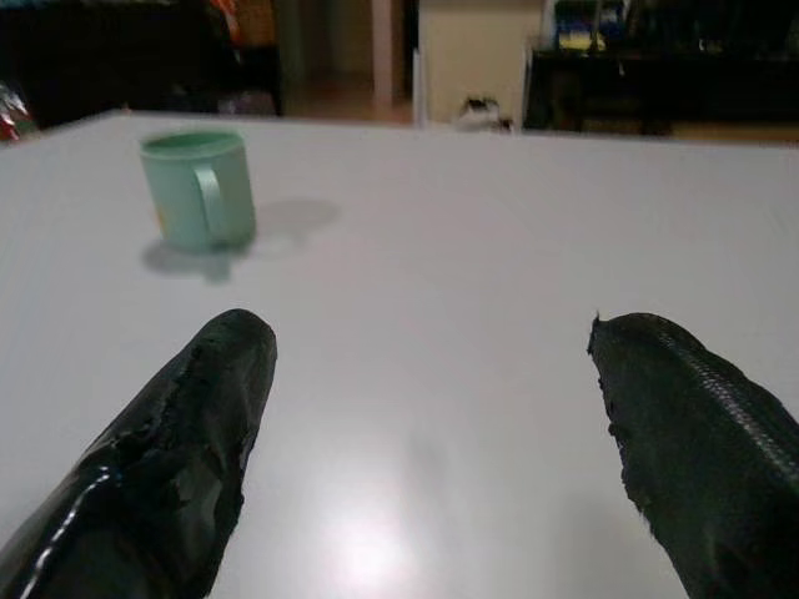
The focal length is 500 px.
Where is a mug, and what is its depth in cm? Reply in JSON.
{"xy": [199, 189], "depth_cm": 36.0}
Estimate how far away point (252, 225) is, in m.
0.41
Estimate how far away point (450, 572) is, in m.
0.18
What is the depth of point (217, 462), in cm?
7.0
